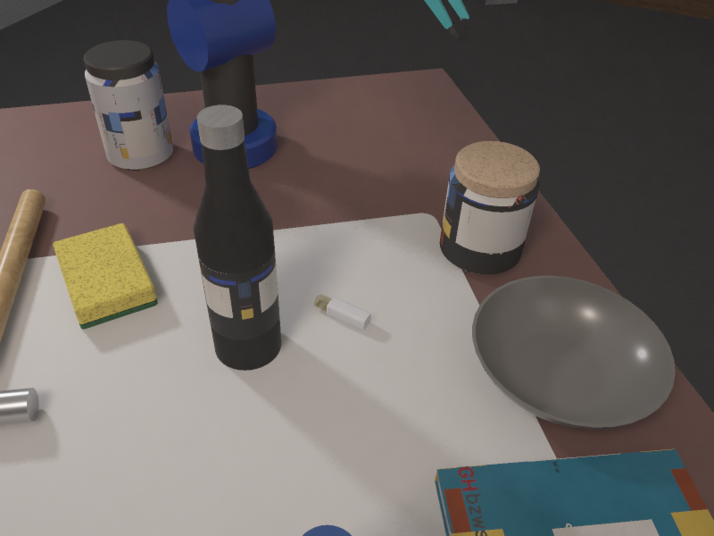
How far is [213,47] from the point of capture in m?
0.687

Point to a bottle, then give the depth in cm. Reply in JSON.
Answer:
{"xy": [236, 247], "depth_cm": 47.6}

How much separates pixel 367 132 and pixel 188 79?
6.725ft

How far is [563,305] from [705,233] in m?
1.689

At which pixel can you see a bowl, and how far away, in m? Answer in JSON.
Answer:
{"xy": [573, 352], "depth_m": 0.591}

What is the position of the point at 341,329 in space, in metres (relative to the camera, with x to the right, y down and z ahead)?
(-0.015, 0.057, 0.609)

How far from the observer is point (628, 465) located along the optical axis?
1.618 feet

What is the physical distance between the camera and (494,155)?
630 millimetres

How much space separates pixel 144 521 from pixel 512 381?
1.025ft

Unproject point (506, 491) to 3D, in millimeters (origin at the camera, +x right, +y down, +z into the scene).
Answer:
(109, 163, 475)

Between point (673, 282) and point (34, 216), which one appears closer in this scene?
point (34, 216)

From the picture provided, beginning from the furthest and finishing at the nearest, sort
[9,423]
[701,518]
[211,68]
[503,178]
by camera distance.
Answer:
[211,68] > [503,178] > [9,423] > [701,518]

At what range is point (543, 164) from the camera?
2.300 m

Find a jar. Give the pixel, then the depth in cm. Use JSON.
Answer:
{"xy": [489, 206], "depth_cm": 60.6}

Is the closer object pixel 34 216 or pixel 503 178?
pixel 503 178

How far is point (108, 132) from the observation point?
2.475 ft

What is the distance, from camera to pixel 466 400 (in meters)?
0.553

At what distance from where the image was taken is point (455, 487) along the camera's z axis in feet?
1.561

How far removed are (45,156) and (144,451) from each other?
1.526 feet

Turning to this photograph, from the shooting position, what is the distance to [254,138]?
78.7cm
